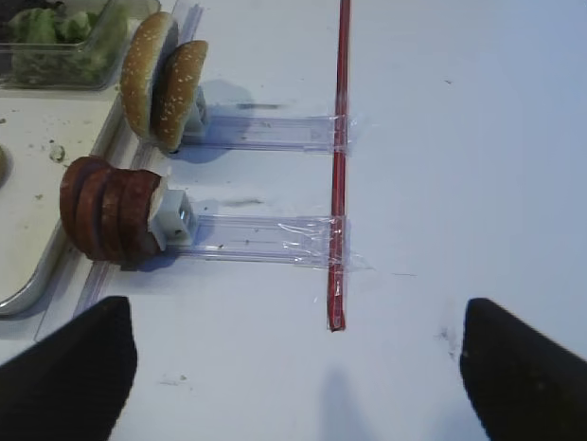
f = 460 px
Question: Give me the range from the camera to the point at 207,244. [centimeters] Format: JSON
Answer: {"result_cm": 34.0}

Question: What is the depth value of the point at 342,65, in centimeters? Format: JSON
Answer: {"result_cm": 45.0}

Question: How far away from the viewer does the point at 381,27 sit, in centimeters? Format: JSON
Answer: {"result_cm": 48.2}

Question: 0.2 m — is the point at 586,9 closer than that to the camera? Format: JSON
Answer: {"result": false}

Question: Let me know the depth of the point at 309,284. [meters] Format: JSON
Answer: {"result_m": 0.318}

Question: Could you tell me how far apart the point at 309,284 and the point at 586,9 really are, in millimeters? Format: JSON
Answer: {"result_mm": 437}

